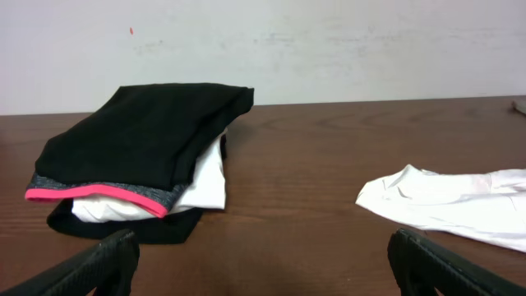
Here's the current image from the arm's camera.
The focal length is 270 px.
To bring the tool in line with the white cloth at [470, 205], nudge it right.
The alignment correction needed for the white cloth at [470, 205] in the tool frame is 0.245 m to the right and 0.127 m down.
